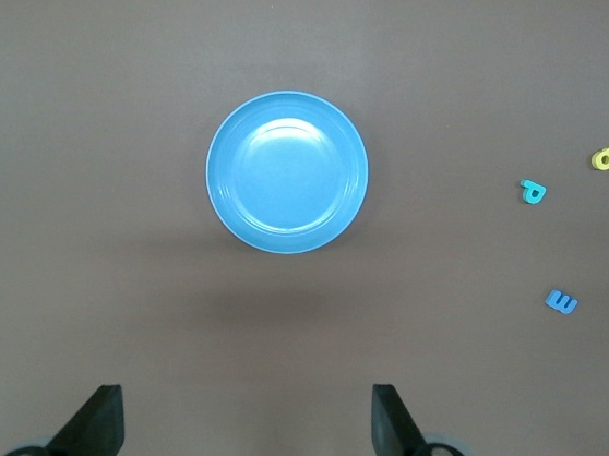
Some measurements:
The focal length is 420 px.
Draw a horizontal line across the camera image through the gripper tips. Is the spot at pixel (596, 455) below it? Yes
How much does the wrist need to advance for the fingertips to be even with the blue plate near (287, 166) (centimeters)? 37.7cm
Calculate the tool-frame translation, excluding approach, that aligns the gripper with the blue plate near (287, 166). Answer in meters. Right 0.025m / up 0.114m
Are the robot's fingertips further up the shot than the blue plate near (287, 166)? No
